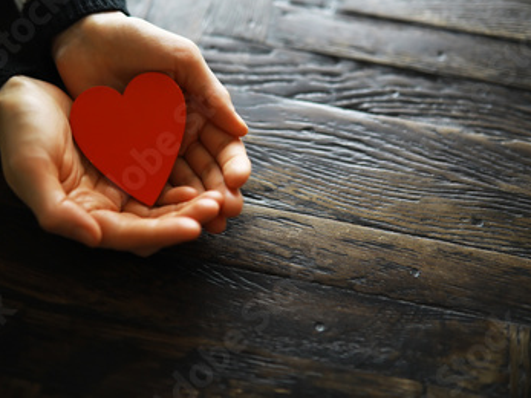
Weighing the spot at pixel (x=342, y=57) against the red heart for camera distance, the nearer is the red heart.
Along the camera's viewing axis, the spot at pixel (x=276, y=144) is 624 mm out.
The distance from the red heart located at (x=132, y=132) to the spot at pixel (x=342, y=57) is 190 mm.
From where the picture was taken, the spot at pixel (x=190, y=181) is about 565 mm away.
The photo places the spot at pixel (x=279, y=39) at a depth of 684 mm.
